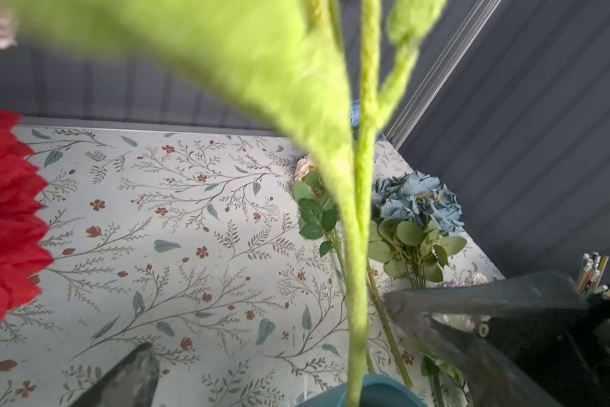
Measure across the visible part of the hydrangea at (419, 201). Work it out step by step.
Real span ≈ 8.4 cm
Edges: (414, 222), (427, 174)
Span in pixels = sqrt((427 - 414)^2 + (222 - 174)^2) = 50 px
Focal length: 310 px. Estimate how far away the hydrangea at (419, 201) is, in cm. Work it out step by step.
Distance from the camera = focal length * real span / span in pixels = 310 * 8.4 / 50 = 52.1 cm
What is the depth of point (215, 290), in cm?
38.6
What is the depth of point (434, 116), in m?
0.861
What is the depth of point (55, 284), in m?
0.320
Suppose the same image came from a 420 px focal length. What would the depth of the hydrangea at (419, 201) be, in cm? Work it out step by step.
Distance from the camera = focal length * real span / span in pixels = 420 * 8.4 / 50 = 70.6 cm
